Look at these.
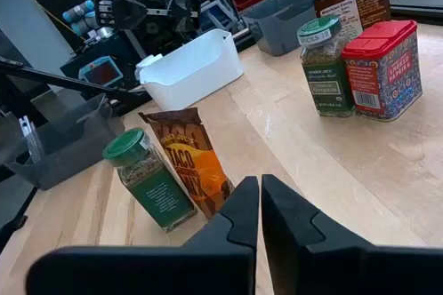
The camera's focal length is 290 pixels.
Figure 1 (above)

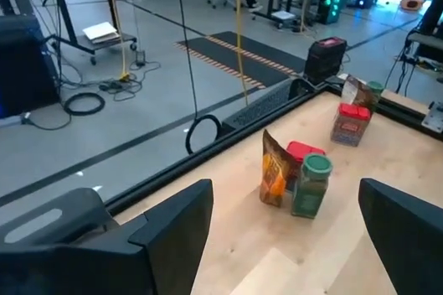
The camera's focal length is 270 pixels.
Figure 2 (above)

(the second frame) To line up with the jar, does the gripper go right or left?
right
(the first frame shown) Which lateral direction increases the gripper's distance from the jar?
right
